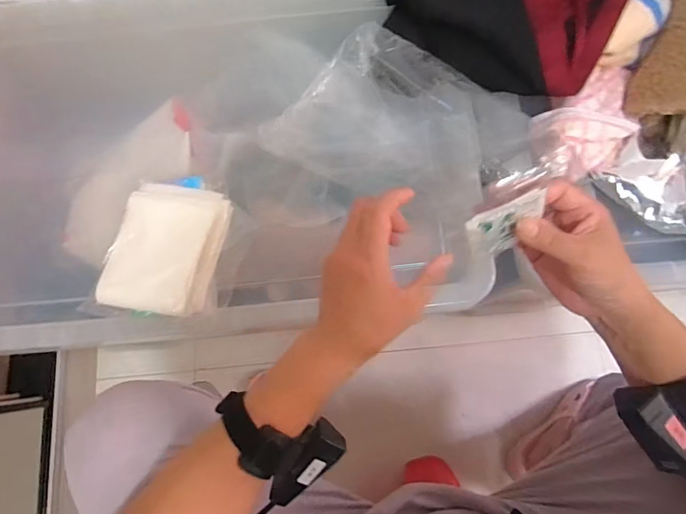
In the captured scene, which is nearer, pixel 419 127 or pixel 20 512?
pixel 419 127

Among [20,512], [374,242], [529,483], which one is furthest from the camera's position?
[20,512]

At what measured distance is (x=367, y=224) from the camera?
0.30 metres

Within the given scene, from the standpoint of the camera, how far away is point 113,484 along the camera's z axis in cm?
33.7

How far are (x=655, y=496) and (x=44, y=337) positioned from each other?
0.68 m

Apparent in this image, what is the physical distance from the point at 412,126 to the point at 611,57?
23.1 cm

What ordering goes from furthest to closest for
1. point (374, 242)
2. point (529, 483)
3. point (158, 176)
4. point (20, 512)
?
1. point (20, 512)
2. point (158, 176)
3. point (529, 483)
4. point (374, 242)

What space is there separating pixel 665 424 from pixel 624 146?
330 millimetres

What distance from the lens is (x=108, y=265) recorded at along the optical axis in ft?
1.39

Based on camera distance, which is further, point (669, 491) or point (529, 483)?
point (529, 483)

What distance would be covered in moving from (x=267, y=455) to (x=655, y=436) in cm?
28.3

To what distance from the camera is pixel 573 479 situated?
465mm

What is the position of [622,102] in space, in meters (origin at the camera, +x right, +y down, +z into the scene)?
(0.325, -0.180, 0.489)

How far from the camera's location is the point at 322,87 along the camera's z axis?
52.1cm

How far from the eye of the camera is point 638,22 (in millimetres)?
454

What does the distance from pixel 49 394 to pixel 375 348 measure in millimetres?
700

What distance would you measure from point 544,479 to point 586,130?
39.7 cm

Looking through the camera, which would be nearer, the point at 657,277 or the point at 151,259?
the point at 151,259

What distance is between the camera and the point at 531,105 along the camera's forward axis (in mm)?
523

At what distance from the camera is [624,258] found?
32.0cm

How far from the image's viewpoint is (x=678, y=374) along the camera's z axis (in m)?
0.32

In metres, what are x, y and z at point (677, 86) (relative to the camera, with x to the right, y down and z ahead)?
(0.351, -0.179, 0.441)

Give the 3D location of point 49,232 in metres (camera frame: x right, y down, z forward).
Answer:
(-0.424, -0.035, 0.608)
